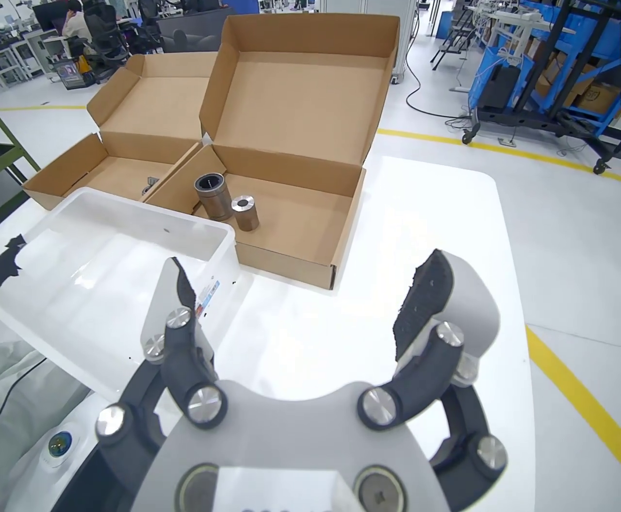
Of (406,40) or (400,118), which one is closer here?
(400,118)

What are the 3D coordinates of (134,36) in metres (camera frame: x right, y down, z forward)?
(-2.323, -2.922, 2.930)

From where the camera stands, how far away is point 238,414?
0.186 ft

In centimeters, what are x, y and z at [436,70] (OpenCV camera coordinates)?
(157.8, -208.2, 256.0)

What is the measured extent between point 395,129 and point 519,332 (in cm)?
184.9

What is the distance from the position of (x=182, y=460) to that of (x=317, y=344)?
0.26 m

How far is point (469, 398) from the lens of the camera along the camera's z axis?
7.1 centimetres

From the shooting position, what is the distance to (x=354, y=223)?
0.41 metres

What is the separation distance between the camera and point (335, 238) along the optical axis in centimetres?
38.8

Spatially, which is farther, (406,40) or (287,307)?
(406,40)

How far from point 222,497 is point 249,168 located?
49.1cm

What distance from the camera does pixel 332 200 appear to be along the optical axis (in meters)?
0.44

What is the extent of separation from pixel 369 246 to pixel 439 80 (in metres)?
2.98

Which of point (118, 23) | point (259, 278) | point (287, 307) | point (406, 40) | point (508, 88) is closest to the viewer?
point (287, 307)

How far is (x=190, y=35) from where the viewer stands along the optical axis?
261.8 cm

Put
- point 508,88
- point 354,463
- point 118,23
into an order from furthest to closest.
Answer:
point 118,23
point 508,88
point 354,463

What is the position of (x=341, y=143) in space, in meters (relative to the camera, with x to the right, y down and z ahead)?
(0.068, -0.181, 0.399)

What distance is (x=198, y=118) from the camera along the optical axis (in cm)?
50.6

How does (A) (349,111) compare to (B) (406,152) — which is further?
(B) (406,152)

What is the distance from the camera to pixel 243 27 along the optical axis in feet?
1.36

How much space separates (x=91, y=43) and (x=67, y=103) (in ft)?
2.80

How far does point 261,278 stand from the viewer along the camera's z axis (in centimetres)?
35.4

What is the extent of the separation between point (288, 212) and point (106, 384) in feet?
1.10
